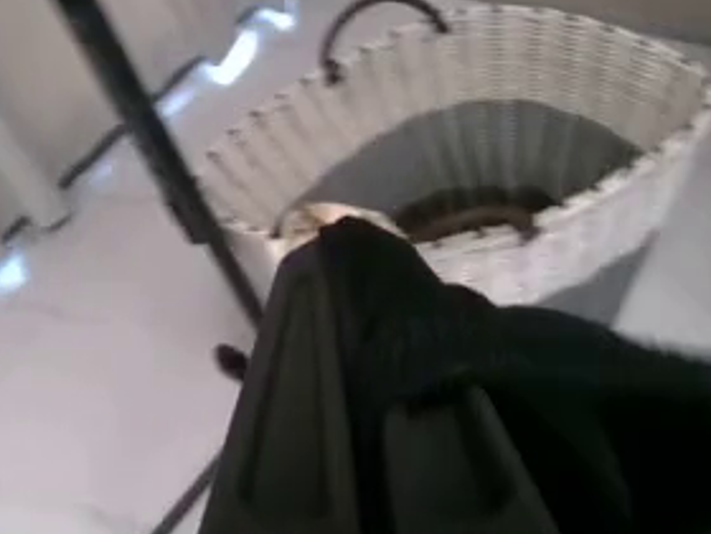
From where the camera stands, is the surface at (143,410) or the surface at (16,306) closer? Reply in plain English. From the camera's viewpoint, the closer of the surface at (143,410) and the surface at (16,306) is the surface at (143,410).
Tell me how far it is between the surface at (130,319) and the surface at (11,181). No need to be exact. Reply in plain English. Straight-line distance, the surface at (130,319) to the surface at (11,181): 0.3 m.
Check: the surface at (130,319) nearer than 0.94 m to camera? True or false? false
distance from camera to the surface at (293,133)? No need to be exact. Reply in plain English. The surface at (293,133) lies at roughly 1.0 m from the camera.
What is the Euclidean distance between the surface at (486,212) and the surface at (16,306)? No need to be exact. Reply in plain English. Going straight from the surface at (486,212) to the surface at (16,306) covers 0.9 m.
